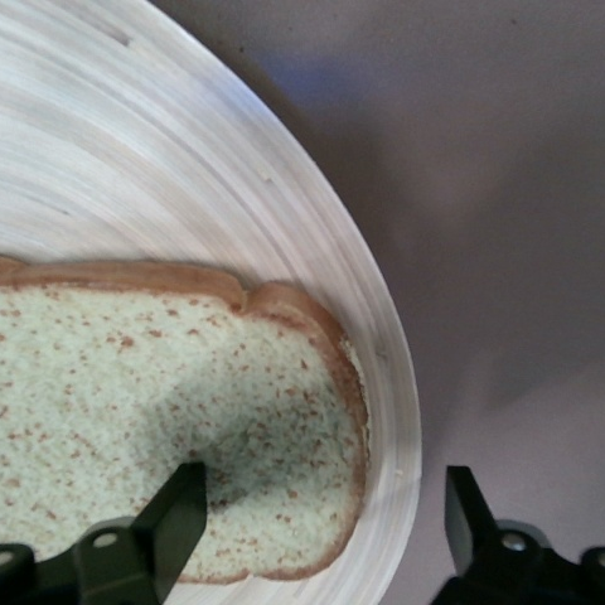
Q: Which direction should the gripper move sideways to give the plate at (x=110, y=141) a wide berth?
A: Right
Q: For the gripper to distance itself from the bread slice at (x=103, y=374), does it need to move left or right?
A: Right
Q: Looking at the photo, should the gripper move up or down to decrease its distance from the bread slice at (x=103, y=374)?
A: Up
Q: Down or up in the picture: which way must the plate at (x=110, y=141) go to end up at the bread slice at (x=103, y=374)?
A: Down
